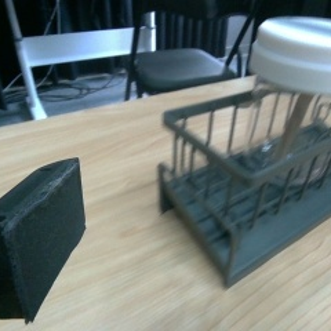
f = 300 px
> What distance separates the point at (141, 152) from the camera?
about 36.3 cm
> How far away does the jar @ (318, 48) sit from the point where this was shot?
about 16.8 cm
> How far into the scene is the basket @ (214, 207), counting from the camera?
about 22.8 cm
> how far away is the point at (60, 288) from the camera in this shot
about 22.2 cm
